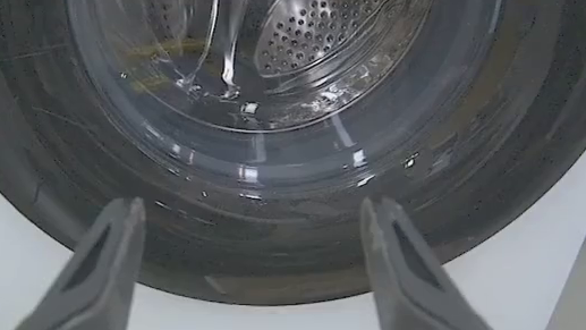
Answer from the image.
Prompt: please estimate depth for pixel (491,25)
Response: Approx. 42.7 cm.

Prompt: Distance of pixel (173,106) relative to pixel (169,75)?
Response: Approx. 2.6 cm.

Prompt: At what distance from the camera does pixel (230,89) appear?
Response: Approx. 45.9 cm.

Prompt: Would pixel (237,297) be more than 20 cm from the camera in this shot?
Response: Yes.

